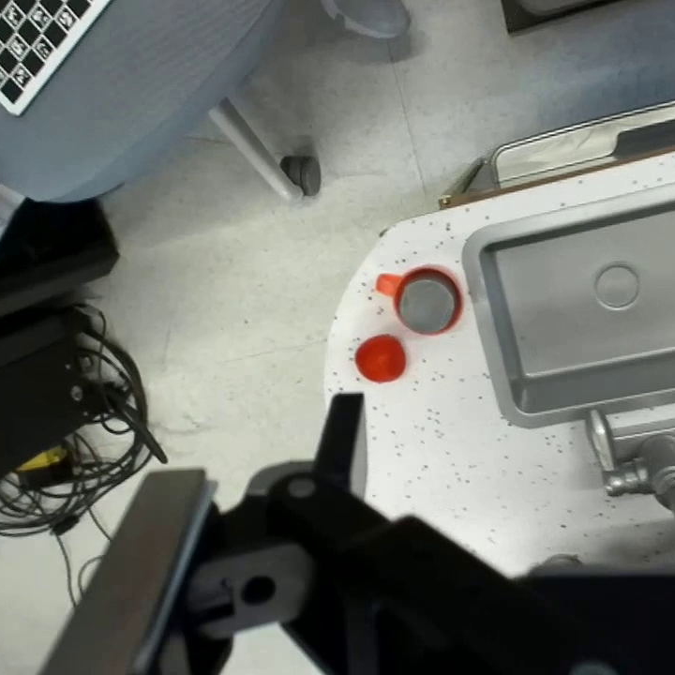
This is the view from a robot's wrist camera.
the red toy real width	43 mm.
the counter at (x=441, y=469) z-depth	650 mm.
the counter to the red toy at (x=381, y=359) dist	131 mm.
